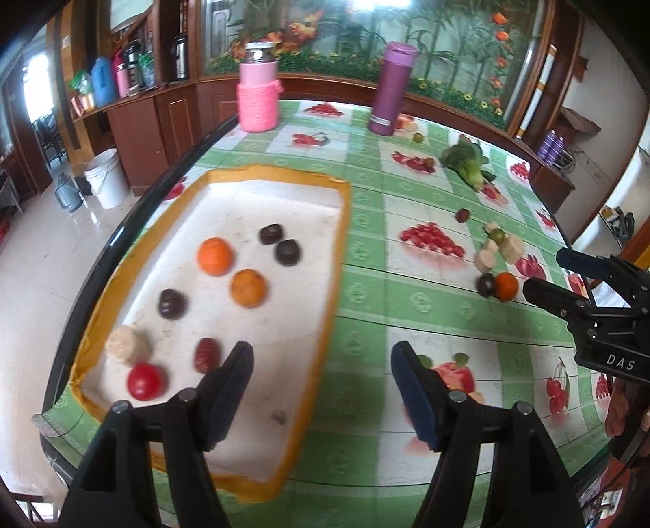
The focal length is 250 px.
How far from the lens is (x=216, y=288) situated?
21.4 cm

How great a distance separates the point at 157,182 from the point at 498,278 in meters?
0.48

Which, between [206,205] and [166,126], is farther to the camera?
[166,126]

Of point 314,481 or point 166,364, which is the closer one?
point 314,481

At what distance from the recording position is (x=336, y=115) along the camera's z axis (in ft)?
1.64

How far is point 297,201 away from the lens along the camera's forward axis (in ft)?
0.95

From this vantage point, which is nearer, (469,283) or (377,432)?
(377,432)

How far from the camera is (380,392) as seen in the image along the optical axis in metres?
0.18

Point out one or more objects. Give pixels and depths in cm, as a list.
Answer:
- round dark fruit (172,303): 18.0 cm
- wrinkled dark red date (207,354): 16.4 cm
- glossy red tomato (145,381): 13.5 cm
- yellow-rimmed white tray (339,260): 19.7 cm

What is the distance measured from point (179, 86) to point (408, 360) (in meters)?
1.49

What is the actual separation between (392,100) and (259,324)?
48.2cm

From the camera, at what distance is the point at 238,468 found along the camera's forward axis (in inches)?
5.11

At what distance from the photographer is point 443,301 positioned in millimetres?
236

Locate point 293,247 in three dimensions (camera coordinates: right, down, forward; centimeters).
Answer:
(-2.5, -2.9, 22.6)

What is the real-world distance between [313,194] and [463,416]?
10.41 inches

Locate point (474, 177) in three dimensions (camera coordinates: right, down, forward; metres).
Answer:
(0.283, -0.189, 0.371)

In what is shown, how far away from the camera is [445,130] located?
0.49 m

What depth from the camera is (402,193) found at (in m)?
0.33
